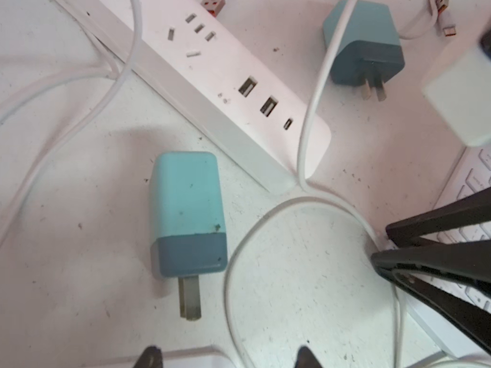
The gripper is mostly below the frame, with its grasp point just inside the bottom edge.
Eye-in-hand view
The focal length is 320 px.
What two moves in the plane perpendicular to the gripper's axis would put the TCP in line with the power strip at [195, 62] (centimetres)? The gripper should go 1.4 cm to the left and 6.7 cm up.
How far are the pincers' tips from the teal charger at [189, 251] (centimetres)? I estimate 3.8 cm.
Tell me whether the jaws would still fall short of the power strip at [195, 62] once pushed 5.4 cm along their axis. Yes
